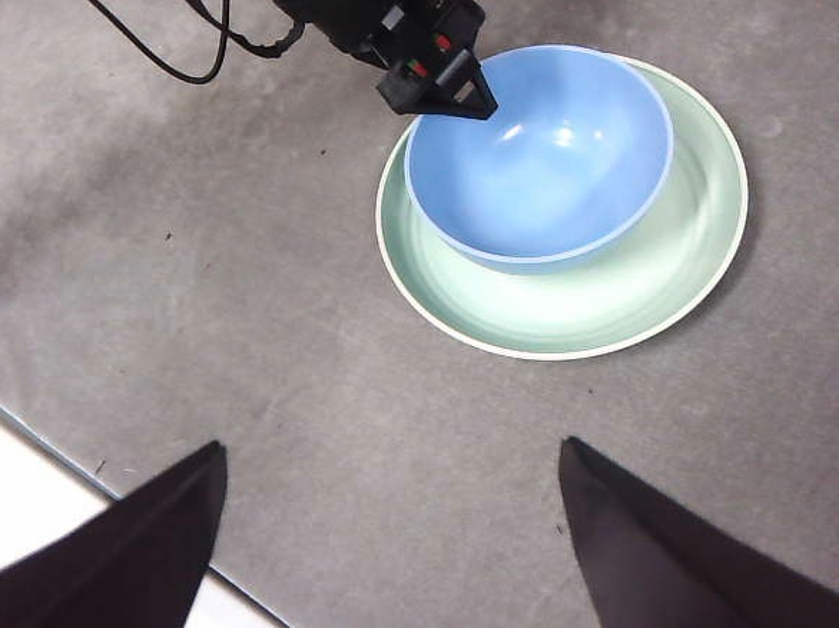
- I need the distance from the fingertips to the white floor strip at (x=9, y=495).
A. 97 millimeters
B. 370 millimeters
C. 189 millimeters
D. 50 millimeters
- B. 370 millimeters
